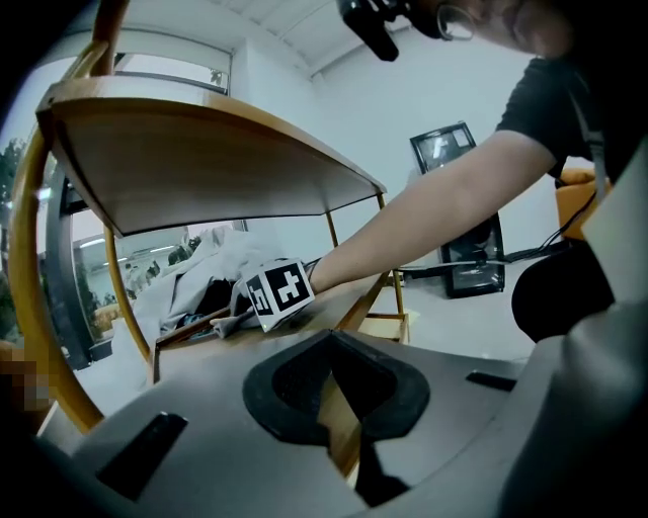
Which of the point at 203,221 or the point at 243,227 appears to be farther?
the point at 243,227

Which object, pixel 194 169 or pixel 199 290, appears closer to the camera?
pixel 194 169

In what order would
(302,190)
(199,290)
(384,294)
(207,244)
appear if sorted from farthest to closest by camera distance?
(384,294)
(207,244)
(199,290)
(302,190)

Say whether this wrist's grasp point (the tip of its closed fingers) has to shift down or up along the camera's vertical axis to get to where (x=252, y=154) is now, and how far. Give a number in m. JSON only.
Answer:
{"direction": "up", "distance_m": 0.156}

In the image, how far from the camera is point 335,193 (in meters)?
0.367

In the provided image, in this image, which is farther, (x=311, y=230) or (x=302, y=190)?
(x=311, y=230)

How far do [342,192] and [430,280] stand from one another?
1217 mm

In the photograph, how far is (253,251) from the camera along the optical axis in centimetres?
51.8

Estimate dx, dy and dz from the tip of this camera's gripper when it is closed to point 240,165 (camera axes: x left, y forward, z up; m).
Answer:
(0.102, 0.028, 0.153)

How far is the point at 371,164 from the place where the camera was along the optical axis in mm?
1216

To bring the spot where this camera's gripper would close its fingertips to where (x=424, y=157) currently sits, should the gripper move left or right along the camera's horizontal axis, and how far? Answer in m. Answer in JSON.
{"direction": "right", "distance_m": 0.577}

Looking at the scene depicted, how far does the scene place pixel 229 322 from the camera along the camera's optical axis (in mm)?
241

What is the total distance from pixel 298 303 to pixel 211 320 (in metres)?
0.225

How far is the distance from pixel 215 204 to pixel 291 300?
0.681 ft

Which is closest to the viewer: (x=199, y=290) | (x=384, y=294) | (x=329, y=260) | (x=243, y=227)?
(x=329, y=260)

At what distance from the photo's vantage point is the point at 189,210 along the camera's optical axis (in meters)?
0.199

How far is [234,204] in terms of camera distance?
0.251 metres

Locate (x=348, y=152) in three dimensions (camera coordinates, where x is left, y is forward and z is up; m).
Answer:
(-0.205, 1.275, 0.998)

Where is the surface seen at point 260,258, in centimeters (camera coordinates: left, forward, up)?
(24.5, 53.7, -0.4)

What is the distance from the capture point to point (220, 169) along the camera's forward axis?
0.131 meters

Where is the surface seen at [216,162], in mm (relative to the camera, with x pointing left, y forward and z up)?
(109, 116, 93)

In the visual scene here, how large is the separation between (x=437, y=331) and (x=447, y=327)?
5.5 centimetres

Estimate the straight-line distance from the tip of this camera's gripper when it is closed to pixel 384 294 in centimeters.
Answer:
119.7

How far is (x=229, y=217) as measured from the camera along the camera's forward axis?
30.9cm

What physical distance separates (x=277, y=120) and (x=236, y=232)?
54.0 cm

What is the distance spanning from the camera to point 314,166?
0.632 ft

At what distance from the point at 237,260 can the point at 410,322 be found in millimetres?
873
